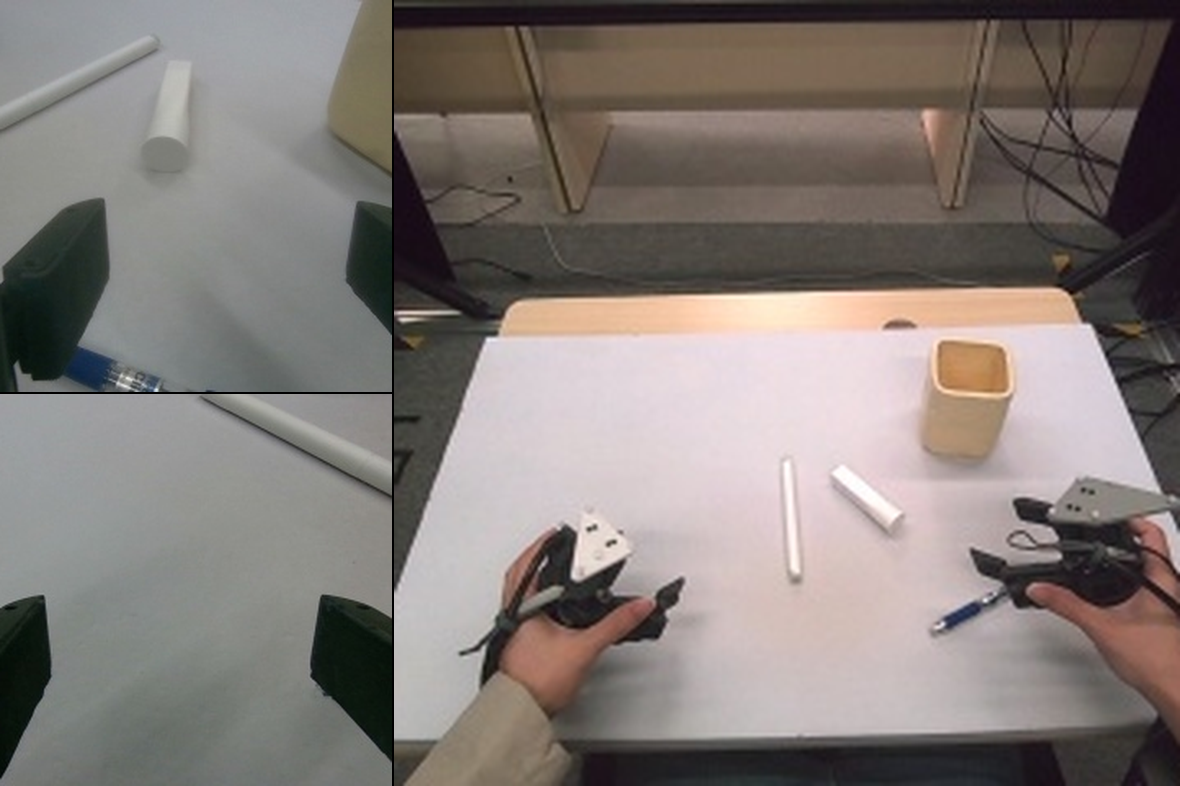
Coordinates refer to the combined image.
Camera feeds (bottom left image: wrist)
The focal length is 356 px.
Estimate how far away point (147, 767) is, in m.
0.120
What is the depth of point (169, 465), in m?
0.205
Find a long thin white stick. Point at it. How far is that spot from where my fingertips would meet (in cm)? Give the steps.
Where the fingertips would meet: pixel (182, 613), depth ≈ 11.4 cm
Long thin white stick: pixel (317, 443), depth ≈ 19.5 cm
Ahead = object depth − fingertip depth = 19.5 − 11.4 = 8.1 cm
Right of the fingertips ≈ 8.2 cm
Down from the fingertips ≈ -8.9 cm
Straight-line distance = √(ahead² + right² + down²) = √(8.1² + 8.2² + (-8.9)²) = 14.6 cm
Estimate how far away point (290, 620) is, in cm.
14.5
